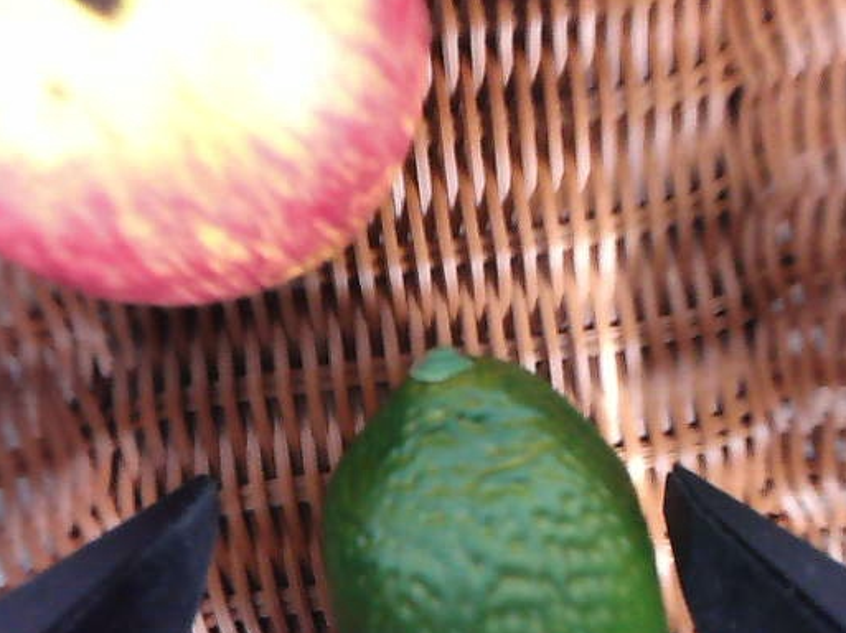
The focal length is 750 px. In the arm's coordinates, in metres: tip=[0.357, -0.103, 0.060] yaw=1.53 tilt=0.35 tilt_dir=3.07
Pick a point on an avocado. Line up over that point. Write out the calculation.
Avocado: pixel (490, 549)
Where the gripper would land: (450, 492)
Offset right in the picture ≈ 0.005 m
Offset up in the picture ≈ -0.001 m
Picture right, in the arm's axes = (cos(yaw), sin(yaw)) = (cos(1.53), sin(1.53)) = (0.041, 0.999)
Picture up, in the arm's axes = (-sin(yaw), cos(yaw)) = (-0.999, 0.041)
Move = offset right × picture right + offset up × picture up = 0.005 × (0.041, 0.999) + (-0.001) × (-0.999, 0.041) = (0.001, 0.005) m
Target = tip + move = (0.357, -0.103) + (0.001, 0.005) = (0.358, -0.098) m
Distance to move = √(0.001² + 0.005²) = 0.005 m
Lined up already (within 0.02 m)? 0.005 < 0.02, so yes
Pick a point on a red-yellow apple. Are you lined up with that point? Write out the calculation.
Red-yellow apple: pixel (154, 99)
Where the gripper would land: (450, 492)
Offset right in the picture ≈ -0.031 m
Offset up in the picture ≈ 0.053 m
Picture right, in the arm's axes = (cos(yaw), sin(yaw)) = (cos(1.53), sin(1.53)) = (0.041, 0.999)
Picture up, in the arm's axes = (-sin(yaw), cos(yaw)) = (-0.999, 0.041)
Move = offset right × picture right + offset up × picture up = -0.031 × (0.041, 0.999) + 0.053 × (-0.999, 0.041) = (-0.054, -0.029) m
Target = tip + move = (0.357, -0.103) + (-0.054, -0.029) = (0.303, -0.132) m
Distance to move = √((-0.054)² + (-0.029)²) = 0.061 m
Lined up (within 0.02 m)? 0.061 ≥ 0.02, so no
